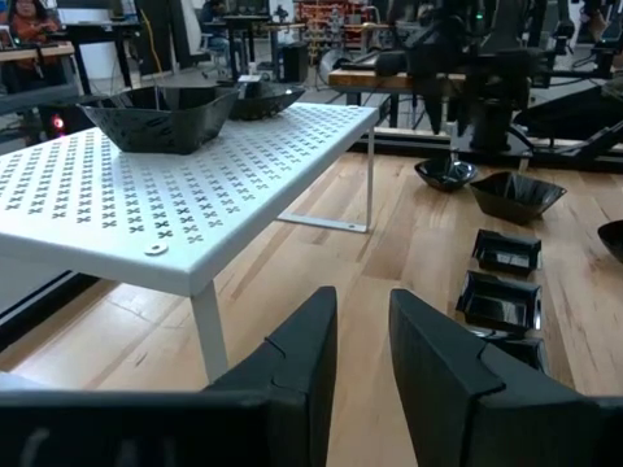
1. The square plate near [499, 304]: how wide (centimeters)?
roughly 6 centimeters
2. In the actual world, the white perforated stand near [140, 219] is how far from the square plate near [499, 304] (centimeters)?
It comes to 29 centimeters.
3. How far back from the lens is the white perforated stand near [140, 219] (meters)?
Close to 0.20 meters.
